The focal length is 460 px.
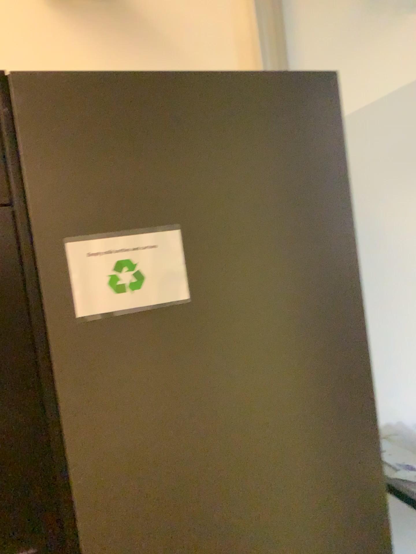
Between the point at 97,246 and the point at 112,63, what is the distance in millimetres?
852

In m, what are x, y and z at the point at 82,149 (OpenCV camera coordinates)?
(-0.22, -0.22, 0.82)

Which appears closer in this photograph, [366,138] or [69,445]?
[69,445]

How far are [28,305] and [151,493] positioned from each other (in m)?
0.42

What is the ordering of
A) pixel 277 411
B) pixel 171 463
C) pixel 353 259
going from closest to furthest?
1. pixel 171 463
2. pixel 277 411
3. pixel 353 259

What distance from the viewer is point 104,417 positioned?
836mm

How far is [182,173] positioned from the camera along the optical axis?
0.88 meters

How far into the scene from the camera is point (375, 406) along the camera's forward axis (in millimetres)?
1705

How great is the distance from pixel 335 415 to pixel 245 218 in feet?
1.55

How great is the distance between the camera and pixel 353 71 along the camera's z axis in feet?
5.62

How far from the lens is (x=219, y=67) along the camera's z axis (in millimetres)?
1532

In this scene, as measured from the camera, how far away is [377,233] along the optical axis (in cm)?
175

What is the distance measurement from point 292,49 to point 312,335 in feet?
3.75

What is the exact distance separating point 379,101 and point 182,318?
53.0 inches

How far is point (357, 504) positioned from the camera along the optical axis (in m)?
1.02

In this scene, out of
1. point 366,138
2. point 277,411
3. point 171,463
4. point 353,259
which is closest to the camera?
point 171,463

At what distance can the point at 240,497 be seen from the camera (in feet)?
3.04

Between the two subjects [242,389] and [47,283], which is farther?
[242,389]

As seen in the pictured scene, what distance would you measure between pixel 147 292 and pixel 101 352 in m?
0.14

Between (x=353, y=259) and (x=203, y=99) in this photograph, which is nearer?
(x=203, y=99)

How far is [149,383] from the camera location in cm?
87

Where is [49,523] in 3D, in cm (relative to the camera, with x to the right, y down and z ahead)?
(-28, 45, 81)

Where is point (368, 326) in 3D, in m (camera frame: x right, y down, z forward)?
(0.61, 0.21, 1.73)
